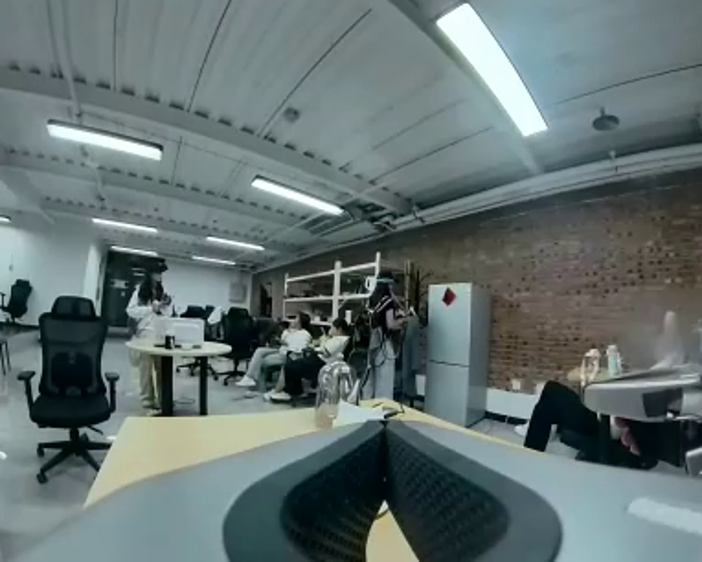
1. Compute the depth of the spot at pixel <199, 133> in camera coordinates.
224 centimetres.
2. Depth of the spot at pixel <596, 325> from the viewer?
202 centimetres.
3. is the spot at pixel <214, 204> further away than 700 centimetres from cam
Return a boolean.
False
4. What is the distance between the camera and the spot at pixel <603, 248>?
203 centimetres.
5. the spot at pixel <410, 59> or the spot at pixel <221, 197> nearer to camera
The spot at pixel <410, 59>.
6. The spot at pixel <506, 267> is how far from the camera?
284 centimetres.
